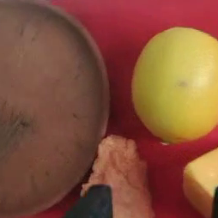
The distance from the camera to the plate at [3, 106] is 11.8 inches.
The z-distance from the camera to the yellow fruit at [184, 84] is 8.2 inches.
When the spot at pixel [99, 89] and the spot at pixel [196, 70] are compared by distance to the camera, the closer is the spot at pixel [196, 70].
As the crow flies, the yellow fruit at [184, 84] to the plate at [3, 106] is 5.6 inches.
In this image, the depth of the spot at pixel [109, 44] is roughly 11.1 inches.
